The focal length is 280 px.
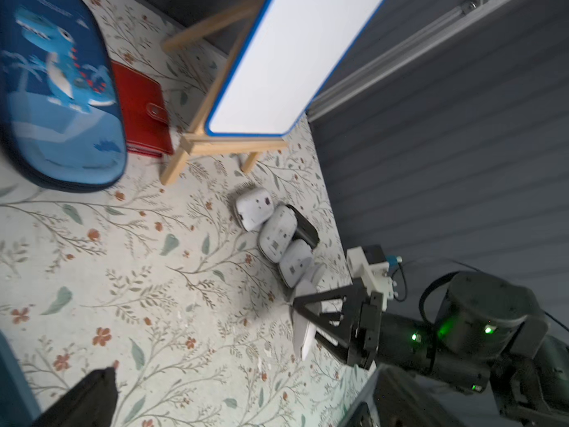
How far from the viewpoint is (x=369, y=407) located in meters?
0.629

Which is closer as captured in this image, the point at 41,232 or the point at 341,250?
the point at 41,232

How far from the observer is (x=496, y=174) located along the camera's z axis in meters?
0.707

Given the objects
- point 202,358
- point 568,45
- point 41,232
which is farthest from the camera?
point 568,45

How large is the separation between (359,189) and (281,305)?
482 mm

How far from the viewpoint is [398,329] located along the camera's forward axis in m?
0.328

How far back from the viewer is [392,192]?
813mm

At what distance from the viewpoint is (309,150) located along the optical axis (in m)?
0.791

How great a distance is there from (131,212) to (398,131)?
2.390ft

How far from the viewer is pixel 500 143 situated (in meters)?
0.707

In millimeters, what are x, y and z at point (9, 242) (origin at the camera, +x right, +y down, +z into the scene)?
(-226, 22, 193)

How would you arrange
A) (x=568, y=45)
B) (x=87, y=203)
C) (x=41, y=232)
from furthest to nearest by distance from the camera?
(x=568, y=45) → (x=87, y=203) → (x=41, y=232)

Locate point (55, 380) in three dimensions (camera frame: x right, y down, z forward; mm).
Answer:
(-186, 127, 194)

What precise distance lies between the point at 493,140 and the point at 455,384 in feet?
1.919

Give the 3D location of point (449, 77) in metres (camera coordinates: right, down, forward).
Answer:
(0.391, -0.308, 0.759)

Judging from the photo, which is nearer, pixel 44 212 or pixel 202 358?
pixel 44 212

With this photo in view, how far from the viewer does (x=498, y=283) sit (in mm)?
290

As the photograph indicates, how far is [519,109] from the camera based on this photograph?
0.694m

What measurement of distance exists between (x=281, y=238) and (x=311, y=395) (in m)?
0.258

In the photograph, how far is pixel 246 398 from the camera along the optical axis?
0.356m

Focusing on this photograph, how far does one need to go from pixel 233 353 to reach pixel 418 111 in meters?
0.724

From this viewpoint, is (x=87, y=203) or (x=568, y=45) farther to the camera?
(x=568, y=45)

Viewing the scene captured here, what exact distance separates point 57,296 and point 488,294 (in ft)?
1.265
